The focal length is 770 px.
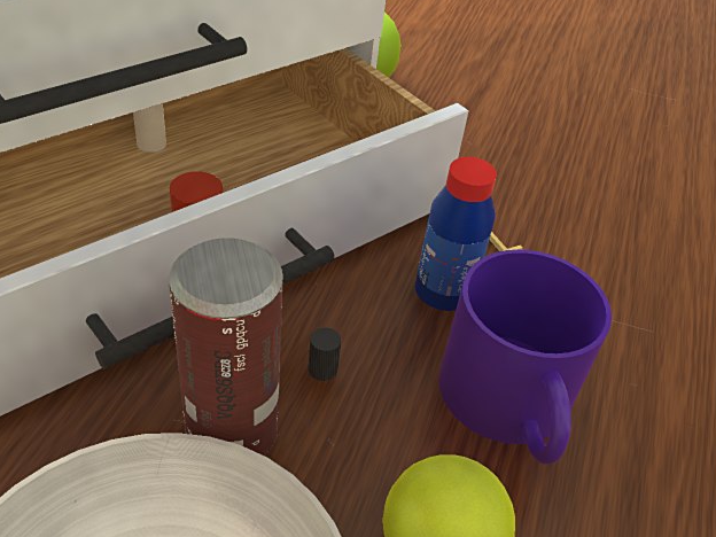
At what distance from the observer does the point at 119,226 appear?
563mm

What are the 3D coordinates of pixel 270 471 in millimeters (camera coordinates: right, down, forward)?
(-45, 103, 392)

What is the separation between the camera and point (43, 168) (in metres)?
0.60

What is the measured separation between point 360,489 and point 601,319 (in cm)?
17.0

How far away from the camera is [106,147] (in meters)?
0.63

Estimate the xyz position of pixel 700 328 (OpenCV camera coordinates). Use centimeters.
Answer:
(24.7, 4.3, 55.6)

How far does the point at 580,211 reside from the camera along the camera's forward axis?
64.3cm

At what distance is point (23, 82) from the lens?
0.44m

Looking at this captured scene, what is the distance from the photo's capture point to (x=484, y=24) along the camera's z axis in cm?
87.5

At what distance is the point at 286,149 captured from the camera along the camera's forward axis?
0.65 meters

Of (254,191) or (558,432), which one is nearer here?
(558,432)

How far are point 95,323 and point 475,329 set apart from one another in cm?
21.2

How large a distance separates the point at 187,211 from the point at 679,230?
16.13 inches

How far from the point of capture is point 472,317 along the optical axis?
42.9 centimetres

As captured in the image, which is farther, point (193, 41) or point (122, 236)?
point (193, 41)

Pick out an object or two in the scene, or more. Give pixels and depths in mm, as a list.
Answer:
- mug [512, 375]: 428 mm
- cap [324, 353]: 471 mm
- can [228, 340]: 358 mm
- ball [449, 523]: 358 mm

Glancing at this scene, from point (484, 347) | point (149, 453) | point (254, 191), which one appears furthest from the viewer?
point (254, 191)

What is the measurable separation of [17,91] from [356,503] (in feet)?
0.98
